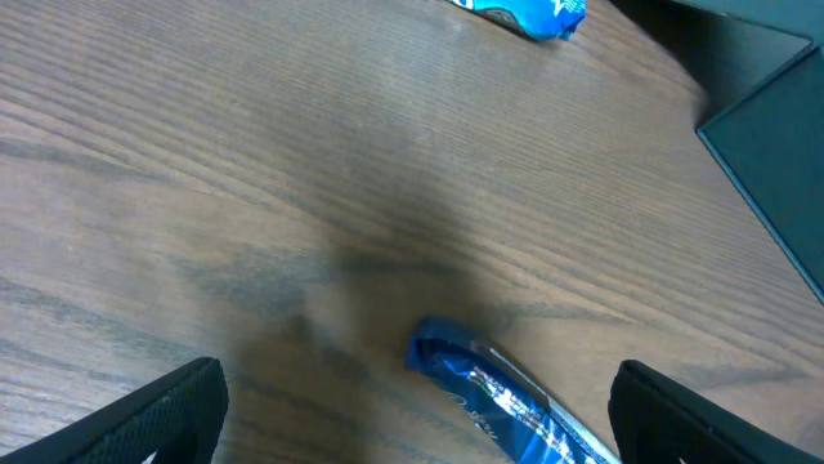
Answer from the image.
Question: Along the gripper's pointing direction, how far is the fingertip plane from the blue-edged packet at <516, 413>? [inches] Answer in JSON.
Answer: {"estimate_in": 2.3}

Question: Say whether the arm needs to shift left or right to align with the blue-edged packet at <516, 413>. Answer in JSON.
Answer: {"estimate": "right"}

